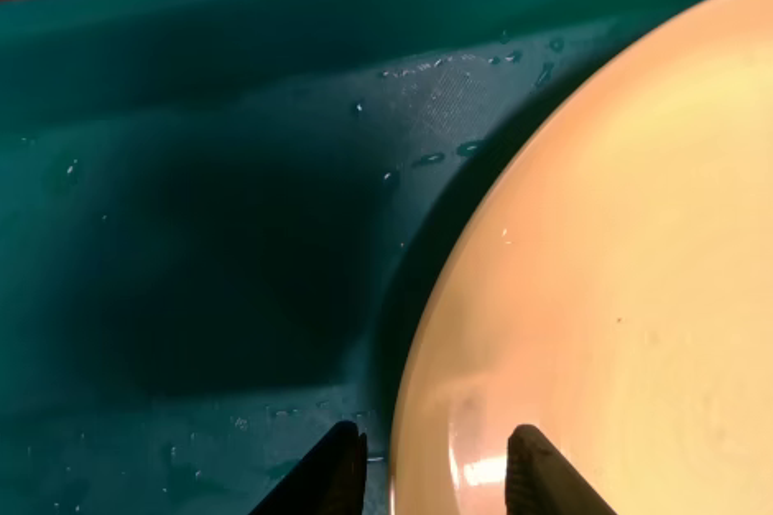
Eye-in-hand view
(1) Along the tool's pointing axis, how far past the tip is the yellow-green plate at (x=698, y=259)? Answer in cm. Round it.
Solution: 3 cm.
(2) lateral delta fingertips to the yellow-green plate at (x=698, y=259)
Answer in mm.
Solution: 56 mm right.
